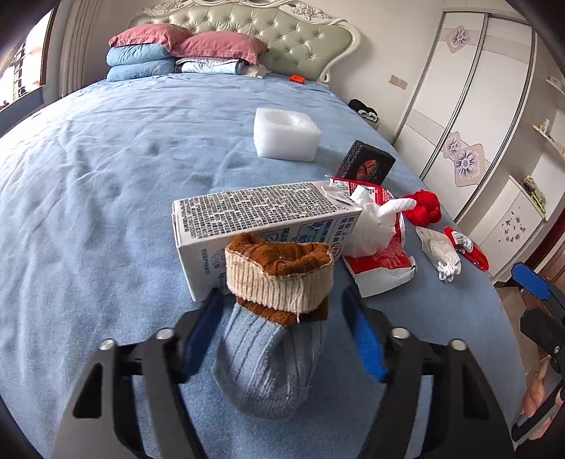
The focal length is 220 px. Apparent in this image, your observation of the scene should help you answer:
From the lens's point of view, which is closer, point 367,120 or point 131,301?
point 131,301

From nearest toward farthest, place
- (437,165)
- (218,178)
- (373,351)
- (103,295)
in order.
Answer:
(373,351) < (103,295) < (218,178) < (437,165)

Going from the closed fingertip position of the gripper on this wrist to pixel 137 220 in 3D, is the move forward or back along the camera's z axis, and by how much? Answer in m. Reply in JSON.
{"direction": "forward", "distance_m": 0.025}

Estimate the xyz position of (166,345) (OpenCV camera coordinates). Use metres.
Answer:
(-0.044, 0.041, 0.066)

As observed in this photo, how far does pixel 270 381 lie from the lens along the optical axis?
2.71 inches

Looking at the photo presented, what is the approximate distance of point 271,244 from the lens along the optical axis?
0.085 metres

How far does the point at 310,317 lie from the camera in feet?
0.273

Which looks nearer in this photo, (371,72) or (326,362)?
(326,362)

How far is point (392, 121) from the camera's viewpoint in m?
1.796

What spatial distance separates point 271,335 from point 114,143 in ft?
1.194

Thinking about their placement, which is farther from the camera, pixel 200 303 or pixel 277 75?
pixel 277 75

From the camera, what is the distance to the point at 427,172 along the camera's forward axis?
1.478 m

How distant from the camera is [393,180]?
0.355 meters

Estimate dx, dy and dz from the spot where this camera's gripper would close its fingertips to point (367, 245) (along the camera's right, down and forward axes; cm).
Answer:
(6.6, -2.8, 3.1)

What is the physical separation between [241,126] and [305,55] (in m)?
1.597

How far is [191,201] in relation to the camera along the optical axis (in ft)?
0.354

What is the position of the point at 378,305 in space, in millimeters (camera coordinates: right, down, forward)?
(72, 53, 148)

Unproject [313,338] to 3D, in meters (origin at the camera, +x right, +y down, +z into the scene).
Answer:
(0.012, 0.042, 0.082)

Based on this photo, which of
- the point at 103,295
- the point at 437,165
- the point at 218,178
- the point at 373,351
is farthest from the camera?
the point at 437,165

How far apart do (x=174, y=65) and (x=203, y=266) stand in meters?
1.640

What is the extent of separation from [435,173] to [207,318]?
6.185ft

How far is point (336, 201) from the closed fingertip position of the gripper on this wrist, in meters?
0.067

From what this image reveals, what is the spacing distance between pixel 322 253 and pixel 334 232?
0.169 feet

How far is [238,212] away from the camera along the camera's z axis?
10.8cm

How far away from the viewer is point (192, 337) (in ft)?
0.239

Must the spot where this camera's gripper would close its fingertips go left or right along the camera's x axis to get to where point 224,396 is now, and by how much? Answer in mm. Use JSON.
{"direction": "left", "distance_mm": 30}

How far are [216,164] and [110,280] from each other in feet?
0.585
